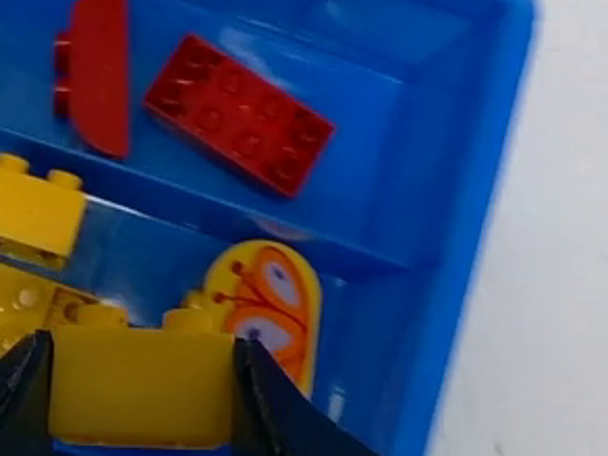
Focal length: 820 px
Question: How far away does the blue container at 490,168 sit from the point where this was shot? Reply in plain English.
Answer: 24.7 cm, roughly.

Question: Length of the straight line joining the blue container at 490,168 and the yellow brick at 137,382? Reply in plain English.
Answer: Around 14.9 cm, point to point.

Question: So how far away from us is pixel 212,374 in this picture? Reply in plain English.
Answer: Maybe 13.1 cm.

